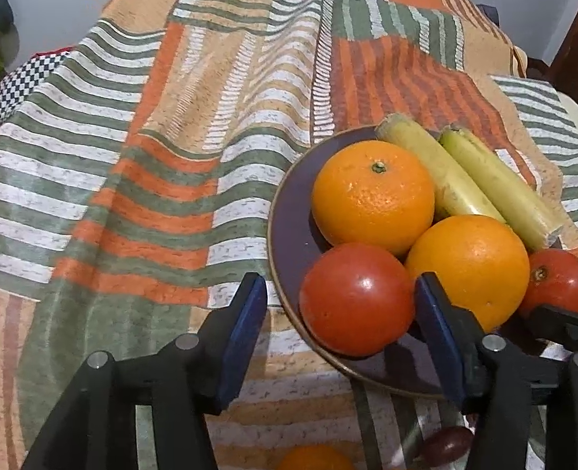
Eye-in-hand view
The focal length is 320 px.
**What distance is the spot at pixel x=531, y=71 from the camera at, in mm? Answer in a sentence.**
The range from the camera to the spot at pixel x=531, y=71 is 1475mm.

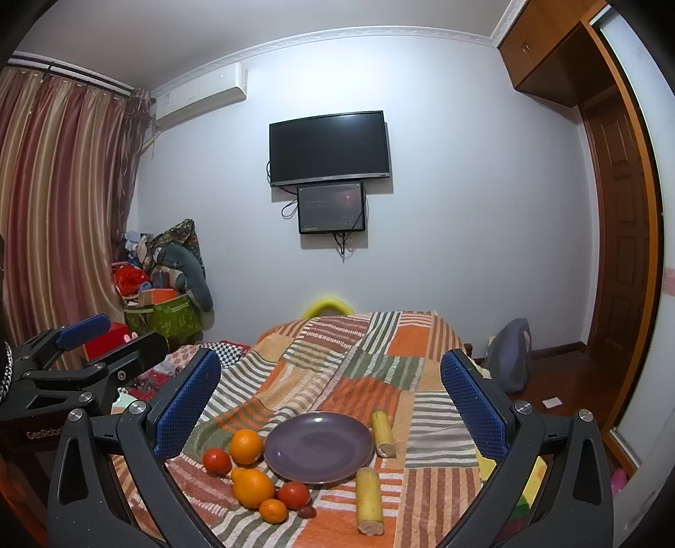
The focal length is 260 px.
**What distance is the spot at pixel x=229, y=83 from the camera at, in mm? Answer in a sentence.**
The range from the camera to the spot at pixel x=229, y=83 is 1362mm.

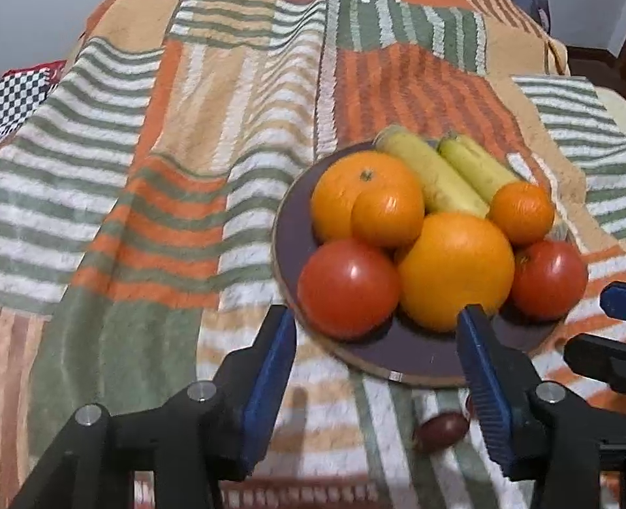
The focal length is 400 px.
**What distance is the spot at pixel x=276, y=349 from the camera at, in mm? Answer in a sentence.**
The range from the camera to the spot at pixel x=276, y=349 is 102mm.

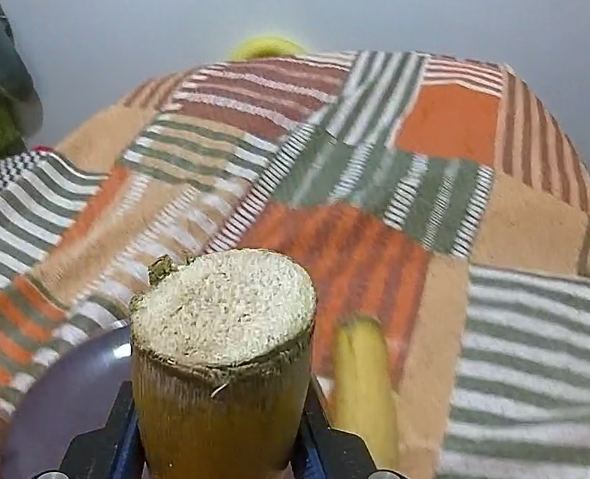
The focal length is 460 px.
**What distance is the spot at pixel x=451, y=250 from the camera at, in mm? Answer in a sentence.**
The range from the camera to the spot at pixel x=451, y=250 is 412mm.

